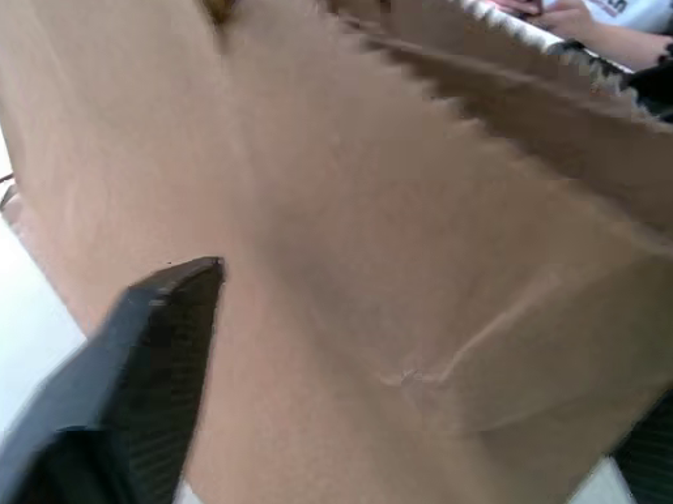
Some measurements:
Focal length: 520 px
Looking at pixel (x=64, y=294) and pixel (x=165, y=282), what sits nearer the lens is pixel (x=165, y=282).
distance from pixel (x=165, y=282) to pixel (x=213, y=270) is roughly 0.9 centimeters
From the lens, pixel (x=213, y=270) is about 8.7 centimeters away.
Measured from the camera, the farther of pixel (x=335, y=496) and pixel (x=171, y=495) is pixel (x=335, y=496).
